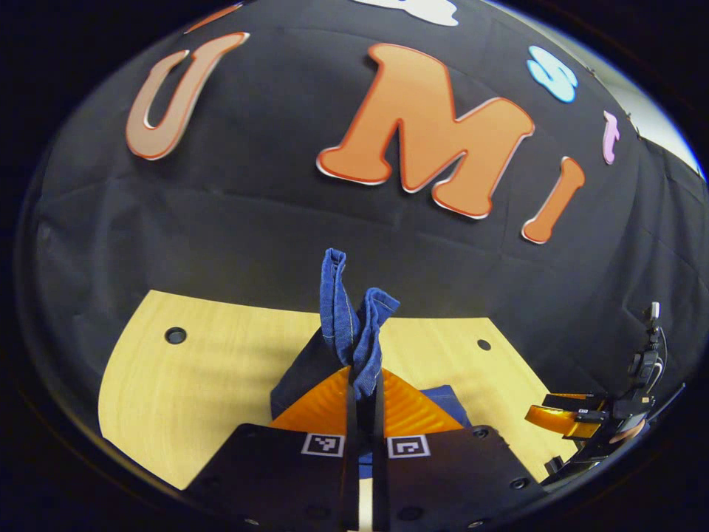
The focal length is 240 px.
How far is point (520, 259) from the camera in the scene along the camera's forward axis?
1.900 feet

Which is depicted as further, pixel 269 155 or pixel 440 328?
pixel 440 328

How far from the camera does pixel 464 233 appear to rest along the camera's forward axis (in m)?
0.486

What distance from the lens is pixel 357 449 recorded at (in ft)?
0.194

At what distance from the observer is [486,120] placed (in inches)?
11.71

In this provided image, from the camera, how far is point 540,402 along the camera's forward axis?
453 millimetres

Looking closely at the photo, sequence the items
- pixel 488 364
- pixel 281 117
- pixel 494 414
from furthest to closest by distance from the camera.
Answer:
pixel 488 364 > pixel 494 414 > pixel 281 117

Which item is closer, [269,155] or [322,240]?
[269,155]

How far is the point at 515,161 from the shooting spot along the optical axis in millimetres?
358

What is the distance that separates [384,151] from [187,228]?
1.339 feet

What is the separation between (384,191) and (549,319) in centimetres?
92.5

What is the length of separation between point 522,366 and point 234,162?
3.274 feet

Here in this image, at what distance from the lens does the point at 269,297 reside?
0.544m

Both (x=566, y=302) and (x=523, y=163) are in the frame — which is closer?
(x=523, y=163)

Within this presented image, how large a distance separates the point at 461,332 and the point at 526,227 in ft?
1.375

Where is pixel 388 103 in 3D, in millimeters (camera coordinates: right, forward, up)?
(48, 287, 291)

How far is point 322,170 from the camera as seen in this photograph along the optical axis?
0.362 metres

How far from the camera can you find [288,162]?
348mm

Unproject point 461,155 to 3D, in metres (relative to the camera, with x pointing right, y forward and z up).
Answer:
(0.191, 0.355, 0.230)

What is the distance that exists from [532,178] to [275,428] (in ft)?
2.007

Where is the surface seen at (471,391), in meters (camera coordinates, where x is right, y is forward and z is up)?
(0.287, 0.456, -0.356)

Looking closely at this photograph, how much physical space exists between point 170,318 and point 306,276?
36.8 centimetres

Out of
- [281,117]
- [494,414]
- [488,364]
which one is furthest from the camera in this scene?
[488,364]
